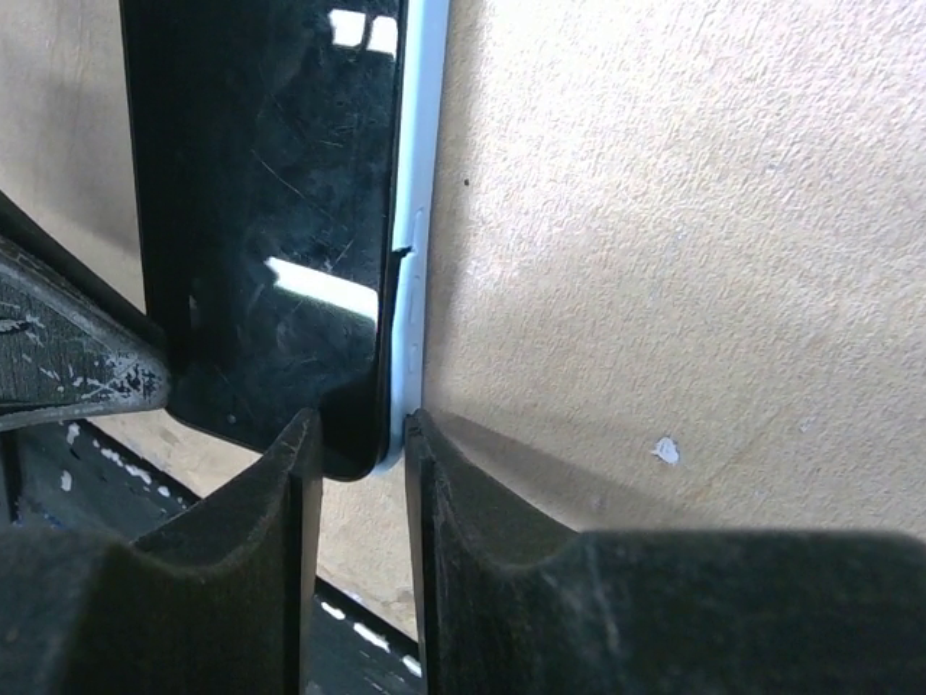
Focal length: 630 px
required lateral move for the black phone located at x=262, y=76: Left
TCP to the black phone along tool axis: 4.7cm
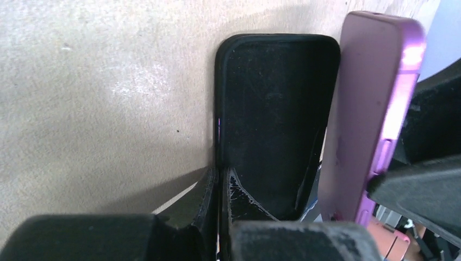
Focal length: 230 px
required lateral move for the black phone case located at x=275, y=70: Right
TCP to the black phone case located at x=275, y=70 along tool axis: 3.7cm
